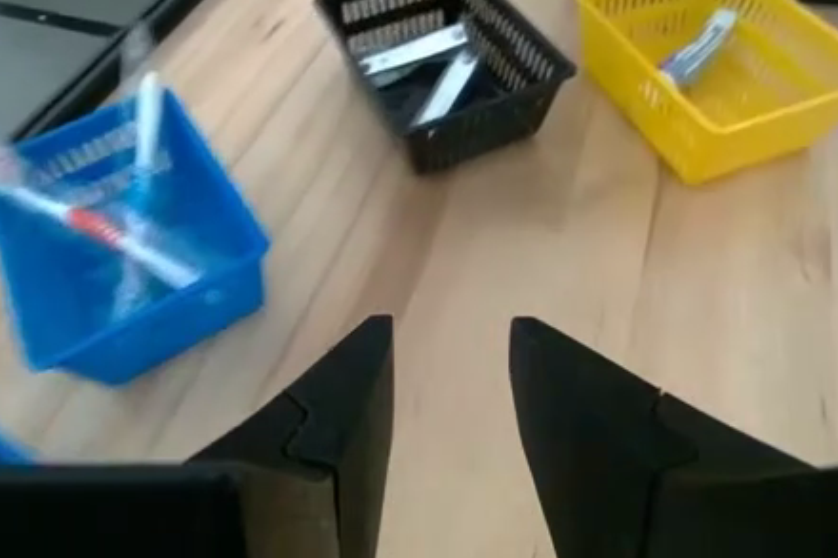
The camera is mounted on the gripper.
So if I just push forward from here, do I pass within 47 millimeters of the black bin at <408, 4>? No
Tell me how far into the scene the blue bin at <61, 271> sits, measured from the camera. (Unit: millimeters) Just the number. 333
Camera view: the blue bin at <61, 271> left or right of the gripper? left
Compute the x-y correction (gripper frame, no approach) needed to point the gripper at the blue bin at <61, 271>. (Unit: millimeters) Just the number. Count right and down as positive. (-194, 73)
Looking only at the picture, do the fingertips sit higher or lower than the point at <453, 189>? Lower
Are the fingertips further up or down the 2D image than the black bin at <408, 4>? Down
